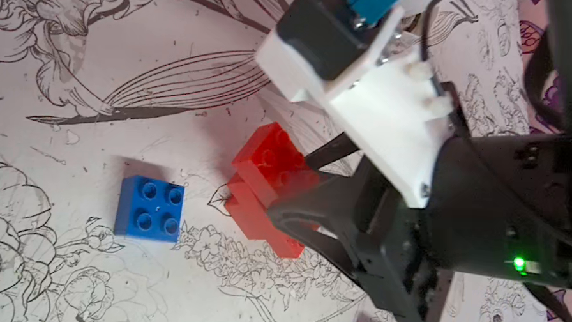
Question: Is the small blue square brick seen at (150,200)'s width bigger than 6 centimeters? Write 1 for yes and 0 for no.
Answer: 0

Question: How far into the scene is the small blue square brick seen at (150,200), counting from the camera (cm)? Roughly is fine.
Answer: 24 centimeters.

